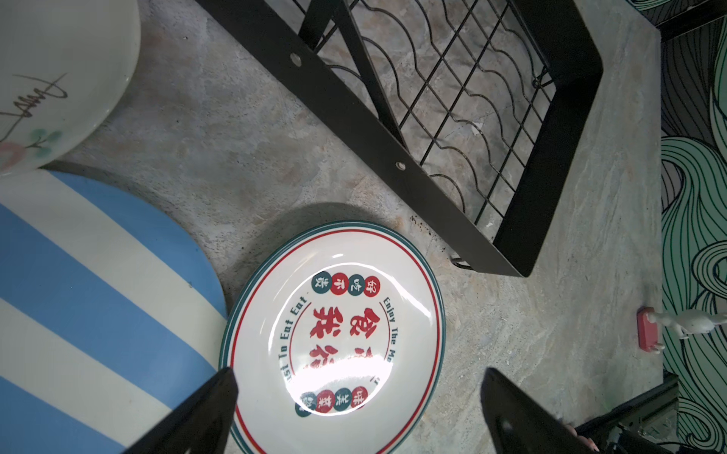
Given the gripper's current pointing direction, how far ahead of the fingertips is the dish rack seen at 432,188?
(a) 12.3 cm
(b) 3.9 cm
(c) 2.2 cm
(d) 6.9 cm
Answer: a
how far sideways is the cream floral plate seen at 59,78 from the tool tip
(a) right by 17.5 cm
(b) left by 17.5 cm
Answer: b
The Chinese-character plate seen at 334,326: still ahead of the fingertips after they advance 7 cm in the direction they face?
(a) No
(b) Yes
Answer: b
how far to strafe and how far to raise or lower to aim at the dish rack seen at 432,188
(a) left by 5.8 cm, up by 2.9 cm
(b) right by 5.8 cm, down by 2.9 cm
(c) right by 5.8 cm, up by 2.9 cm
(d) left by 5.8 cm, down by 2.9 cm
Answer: c
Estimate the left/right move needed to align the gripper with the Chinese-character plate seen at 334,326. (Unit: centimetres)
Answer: left by 2.0 cm
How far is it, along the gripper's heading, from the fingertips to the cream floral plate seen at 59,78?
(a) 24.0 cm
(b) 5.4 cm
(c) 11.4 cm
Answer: c
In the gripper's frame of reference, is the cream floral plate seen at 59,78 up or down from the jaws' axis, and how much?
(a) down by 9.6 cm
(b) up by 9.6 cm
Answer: b
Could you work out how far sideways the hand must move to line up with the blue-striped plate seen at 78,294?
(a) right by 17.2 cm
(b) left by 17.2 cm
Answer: b
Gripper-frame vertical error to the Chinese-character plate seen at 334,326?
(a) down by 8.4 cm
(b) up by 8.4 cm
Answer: a
